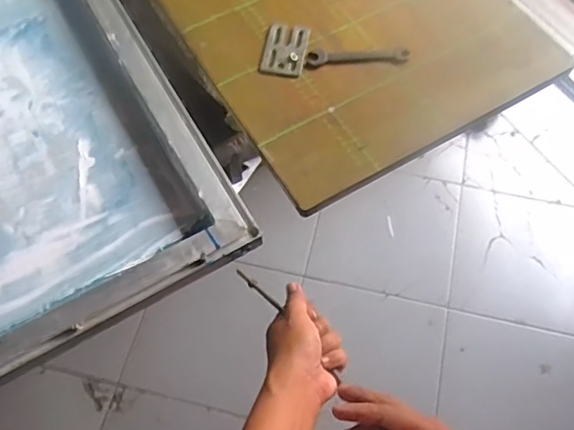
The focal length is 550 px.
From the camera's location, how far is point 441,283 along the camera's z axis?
1.525m

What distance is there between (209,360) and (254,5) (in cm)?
110.0

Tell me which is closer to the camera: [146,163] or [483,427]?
[146,163]

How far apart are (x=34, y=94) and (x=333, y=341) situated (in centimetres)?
43.5

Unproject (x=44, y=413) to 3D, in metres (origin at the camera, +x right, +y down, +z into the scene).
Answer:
(-0.646, 0.531, 1.462)

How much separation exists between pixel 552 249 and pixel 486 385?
460 mm

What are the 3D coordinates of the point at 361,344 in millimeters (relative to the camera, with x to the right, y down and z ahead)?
(208, 363, 1536)

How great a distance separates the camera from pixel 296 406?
0.447 metres

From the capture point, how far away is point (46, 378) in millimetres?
1476

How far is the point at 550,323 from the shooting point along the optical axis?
1.497m

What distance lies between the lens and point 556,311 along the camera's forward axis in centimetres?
150.2

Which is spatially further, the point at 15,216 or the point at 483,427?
the point at 483,427

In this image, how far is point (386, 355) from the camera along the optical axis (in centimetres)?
151.0

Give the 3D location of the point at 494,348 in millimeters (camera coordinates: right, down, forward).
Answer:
(541, 346, 1422)

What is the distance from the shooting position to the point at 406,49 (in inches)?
26.57

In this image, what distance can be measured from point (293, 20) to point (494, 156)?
3.853ft

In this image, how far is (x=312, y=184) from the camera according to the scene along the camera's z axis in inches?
23.27

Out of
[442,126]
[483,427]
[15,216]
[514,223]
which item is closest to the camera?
[15,216]

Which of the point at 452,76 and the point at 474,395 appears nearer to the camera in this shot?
the point at 452,76

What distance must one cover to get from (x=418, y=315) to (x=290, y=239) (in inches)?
16.15

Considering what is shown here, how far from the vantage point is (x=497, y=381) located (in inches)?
54.76

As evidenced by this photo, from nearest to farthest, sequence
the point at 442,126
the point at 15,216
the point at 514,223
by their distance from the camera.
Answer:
the point at 15,216
the point at 442,126
the point at 514,223

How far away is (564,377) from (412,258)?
483mm
